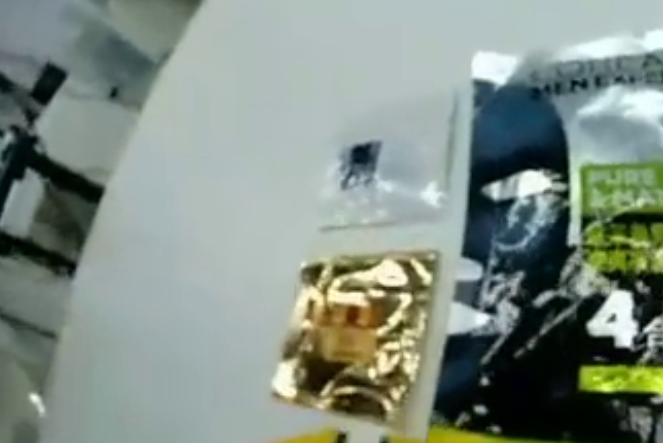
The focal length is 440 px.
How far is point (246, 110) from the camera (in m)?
0.298
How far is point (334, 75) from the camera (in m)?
0.249
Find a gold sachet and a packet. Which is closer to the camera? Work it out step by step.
Gold sachet: pixel (355, 341), depth ≈ 16.4 cm
Packet: pixel (639, 341), depth ≈ 10.1 cm
Compare the depths: 10.1 < 16.4
Closer: packet
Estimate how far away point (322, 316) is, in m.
0.178
